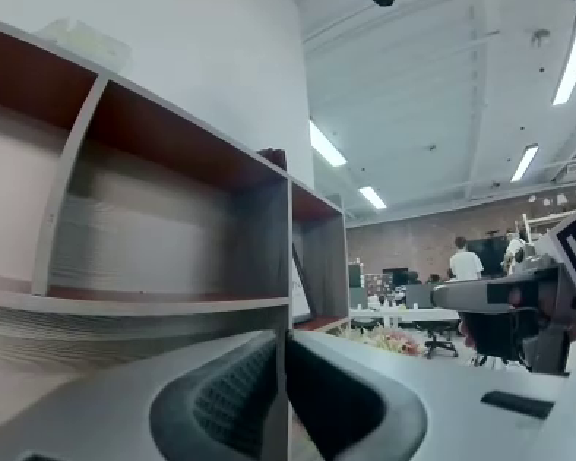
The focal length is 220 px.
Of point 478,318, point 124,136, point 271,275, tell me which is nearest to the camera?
point 478,318

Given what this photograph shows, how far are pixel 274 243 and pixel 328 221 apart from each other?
0.292 m

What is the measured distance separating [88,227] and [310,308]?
1.693ft

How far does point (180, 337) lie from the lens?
12.79 inches

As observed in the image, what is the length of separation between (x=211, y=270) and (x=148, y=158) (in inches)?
8.97

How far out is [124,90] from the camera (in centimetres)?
17.7

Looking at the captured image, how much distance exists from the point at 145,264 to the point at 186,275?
0.248ft

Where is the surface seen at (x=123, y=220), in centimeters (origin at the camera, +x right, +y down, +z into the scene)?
(-24.6, -1.4, 28.4)

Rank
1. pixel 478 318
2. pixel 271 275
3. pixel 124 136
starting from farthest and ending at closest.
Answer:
pixel 271 275
pixel 124 136
pixel 478 318

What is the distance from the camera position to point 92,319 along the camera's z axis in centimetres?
21.8

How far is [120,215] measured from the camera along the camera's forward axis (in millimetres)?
281

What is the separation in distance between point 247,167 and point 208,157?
7.0 cm

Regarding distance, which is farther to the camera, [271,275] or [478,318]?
[271,275]

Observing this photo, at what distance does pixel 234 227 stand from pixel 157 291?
20.4 cm

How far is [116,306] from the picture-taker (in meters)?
0.157

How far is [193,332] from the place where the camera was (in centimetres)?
34.4

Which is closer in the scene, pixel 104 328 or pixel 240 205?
pixel 104 328

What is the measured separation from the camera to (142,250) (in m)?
0.303

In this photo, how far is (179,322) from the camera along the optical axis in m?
0.325

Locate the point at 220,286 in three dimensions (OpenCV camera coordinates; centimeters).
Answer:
(-13.2, 10.9, 41.4)

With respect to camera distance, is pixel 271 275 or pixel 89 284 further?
pixel 271 275

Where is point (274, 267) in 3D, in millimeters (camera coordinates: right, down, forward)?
(-25, 67, 400)

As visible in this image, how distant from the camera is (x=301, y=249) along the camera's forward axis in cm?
67.4
